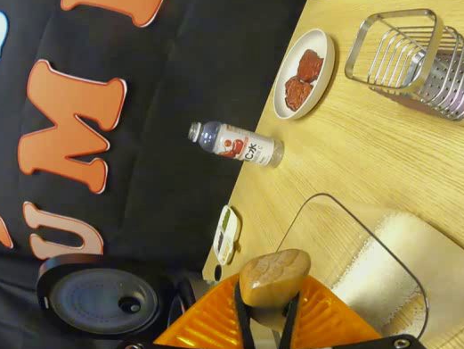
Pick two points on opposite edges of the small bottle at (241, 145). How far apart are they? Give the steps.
Physical span ~ 18.7 cm
Endpoints: (190, 130), (281, 157)
Span in pixels = sqrt((281 - 190)**2 + (157 - 130)**2) = 95 px
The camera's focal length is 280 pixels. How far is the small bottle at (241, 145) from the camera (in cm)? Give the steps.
Distance from the camera = focal length * physical span / span in pixels = 280 * 18.7 / 95 = 55.1 cm
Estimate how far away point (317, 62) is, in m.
0.523
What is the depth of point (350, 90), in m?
0.429
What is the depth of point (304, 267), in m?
0.111
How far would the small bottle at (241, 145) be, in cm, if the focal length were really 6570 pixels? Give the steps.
Distance from the camera = focal length * physical span / span in pixels = 6570 * 18.7 / 95 = 1293.3 cm
